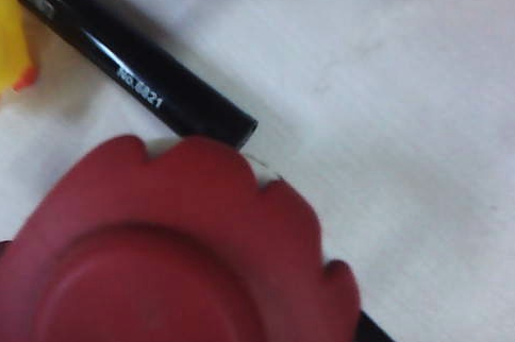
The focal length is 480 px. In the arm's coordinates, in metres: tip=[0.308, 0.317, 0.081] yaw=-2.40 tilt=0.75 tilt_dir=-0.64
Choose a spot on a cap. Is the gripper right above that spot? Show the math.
Cap: pixel (170, 280)
Going straight down, the gripper lands at: (142, 297)
Error right in the picture ≈ 0.010 m
Error up in the picture ≈ 0.007 m
Picture right, in the arm's axes = (cos(yaw), sin(yaw)) = (cos(-2.40), sin(-2.40)) = (-0.737, -0.675)
Picture up, in the arm's axes = (-sin(yaw), cos(yaw)) = (0.675, -0.737)
Move = error right × picture right + error up × picture up = 0.010 × (-0.737, -0.675) + 0.007 × (0.675, -0.737) = (-0.003, -0.012) m
Target = tip + move = (0.308, 0.317) + (-0.003, -0.012) = (0.305, 0.305) m
Distance to move = √((-0.003)² + (-0.012)²) = 0.012 m
Lined up (within 0.02 m)? 0.012 < 0.02, so yes
